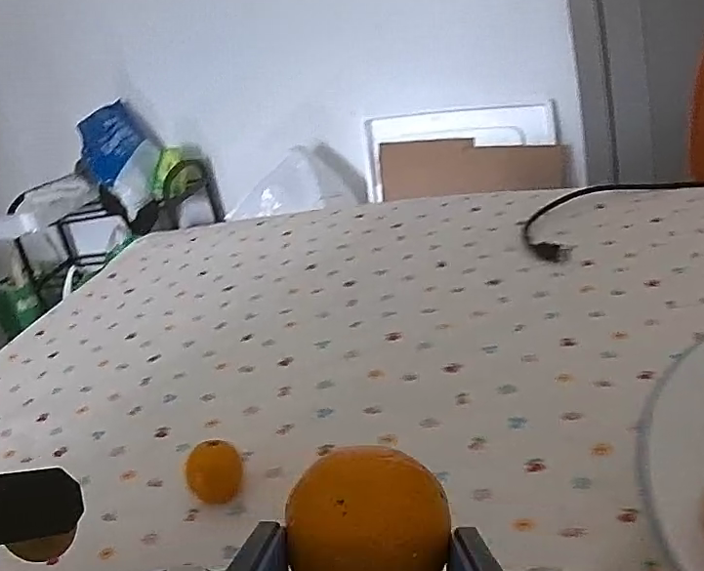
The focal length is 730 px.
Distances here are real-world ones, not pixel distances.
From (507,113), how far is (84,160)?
113.8cm

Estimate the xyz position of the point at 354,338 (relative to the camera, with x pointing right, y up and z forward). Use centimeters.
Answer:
(0.2, -2.7, 38.0)

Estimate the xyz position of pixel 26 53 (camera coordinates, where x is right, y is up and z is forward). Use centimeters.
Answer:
(-98.7, 73.0, 200.1)

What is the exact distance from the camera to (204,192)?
1983 mm

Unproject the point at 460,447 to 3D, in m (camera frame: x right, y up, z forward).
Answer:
(0.043, -0.064, 0.284)

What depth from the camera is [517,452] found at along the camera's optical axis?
0.893ft

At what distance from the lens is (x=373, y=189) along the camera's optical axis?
1.828m

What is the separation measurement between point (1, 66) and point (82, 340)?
198.0 cm

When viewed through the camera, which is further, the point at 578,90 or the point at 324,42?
the point at 324,42

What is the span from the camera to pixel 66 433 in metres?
0.357

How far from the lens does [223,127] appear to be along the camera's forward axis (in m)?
1.930

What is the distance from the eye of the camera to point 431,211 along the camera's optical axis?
52.8 cm

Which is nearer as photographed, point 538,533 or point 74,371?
point 538,533

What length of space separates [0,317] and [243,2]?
1242 millimetres

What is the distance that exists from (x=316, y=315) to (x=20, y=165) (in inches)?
83.28

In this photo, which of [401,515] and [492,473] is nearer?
[401,515]

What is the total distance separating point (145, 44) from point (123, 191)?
0.426 meters

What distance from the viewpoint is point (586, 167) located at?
165.2 cm

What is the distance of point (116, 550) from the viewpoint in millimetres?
268

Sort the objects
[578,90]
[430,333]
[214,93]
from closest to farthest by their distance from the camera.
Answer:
[430,333]
[578,90]
[214,93]

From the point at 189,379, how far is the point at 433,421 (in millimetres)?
144

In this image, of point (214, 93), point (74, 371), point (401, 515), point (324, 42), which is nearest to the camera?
point (401, 515)

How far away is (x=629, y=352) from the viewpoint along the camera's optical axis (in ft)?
1.035
